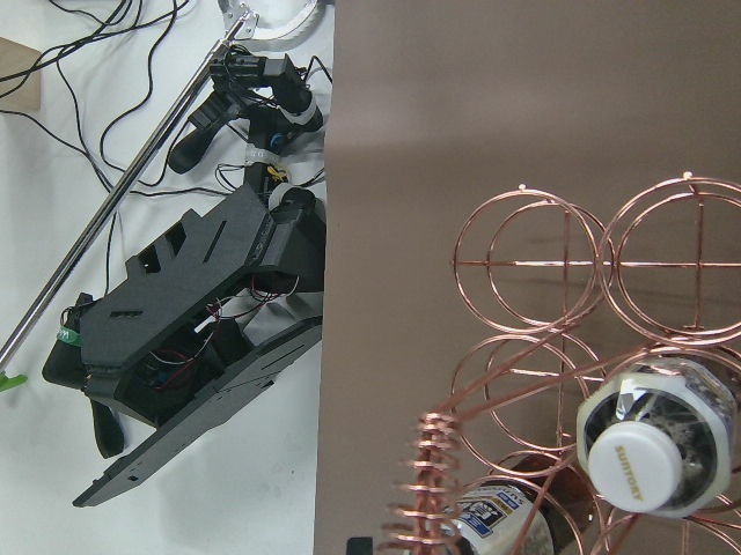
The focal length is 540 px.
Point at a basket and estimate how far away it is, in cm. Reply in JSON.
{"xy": [427, 479], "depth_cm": 27.9}
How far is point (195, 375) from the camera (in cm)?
62.4
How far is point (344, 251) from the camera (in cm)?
52.1
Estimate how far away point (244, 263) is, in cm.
51.0
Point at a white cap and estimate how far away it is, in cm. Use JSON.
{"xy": [639, 454], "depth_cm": 22.7}
